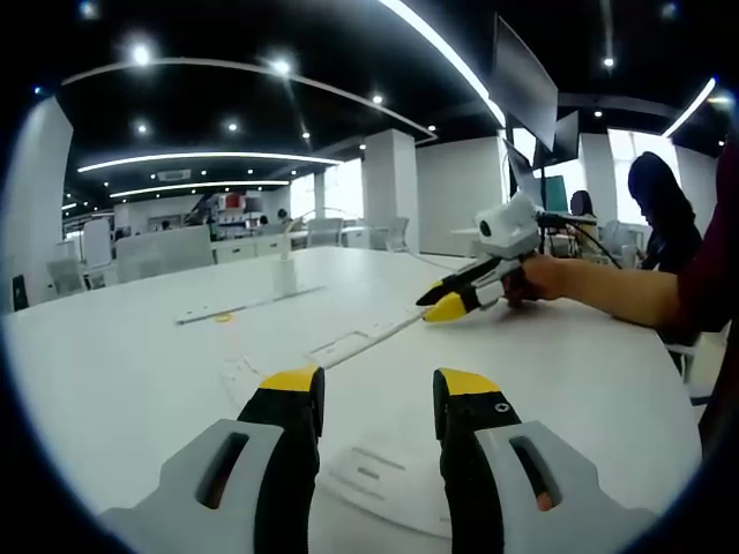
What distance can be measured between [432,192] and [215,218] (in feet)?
17.720

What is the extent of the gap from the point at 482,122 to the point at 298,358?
18.349 ft

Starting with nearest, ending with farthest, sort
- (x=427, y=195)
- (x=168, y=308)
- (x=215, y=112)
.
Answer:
(x=168, y=308) → (x=215, y=112) → (x=427, y=195)

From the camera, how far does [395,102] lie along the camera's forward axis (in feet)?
11.495

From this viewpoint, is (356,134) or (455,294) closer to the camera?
(455,294)

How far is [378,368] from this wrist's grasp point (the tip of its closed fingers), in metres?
0.113

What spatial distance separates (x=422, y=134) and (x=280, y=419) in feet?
19.801

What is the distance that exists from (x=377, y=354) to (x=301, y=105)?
4.309 m

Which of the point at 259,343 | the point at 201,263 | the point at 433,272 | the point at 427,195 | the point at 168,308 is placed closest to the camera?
the point at 259,343

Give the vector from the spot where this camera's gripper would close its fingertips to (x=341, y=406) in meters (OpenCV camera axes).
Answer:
(-0.026, 0.059, 0.051)

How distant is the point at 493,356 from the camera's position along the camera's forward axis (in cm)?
22.1

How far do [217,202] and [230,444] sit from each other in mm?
6737

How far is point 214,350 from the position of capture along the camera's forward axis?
239mm

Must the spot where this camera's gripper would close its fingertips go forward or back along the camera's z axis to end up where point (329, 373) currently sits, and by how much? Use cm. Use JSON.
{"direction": "forward", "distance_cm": 9.8}

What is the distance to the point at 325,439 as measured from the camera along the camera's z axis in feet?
0.457

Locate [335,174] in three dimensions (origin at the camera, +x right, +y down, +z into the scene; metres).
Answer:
(-1.082, -2.543, 6.019)

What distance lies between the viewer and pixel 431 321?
0.299m

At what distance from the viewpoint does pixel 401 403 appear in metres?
0.175

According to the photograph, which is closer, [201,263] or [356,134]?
[201,263]

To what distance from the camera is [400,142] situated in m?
4.849

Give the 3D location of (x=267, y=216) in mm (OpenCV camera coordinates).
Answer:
(-2802, -1416, 5722)

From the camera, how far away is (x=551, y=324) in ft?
0.845

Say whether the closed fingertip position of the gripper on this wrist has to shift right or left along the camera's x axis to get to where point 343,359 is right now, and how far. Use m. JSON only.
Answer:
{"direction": "left", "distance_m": 0.032}

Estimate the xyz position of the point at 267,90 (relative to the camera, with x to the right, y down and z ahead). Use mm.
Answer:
(-1574, -2606, 2535)

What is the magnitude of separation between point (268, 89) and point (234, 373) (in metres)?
3.828

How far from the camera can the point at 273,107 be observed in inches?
120.50
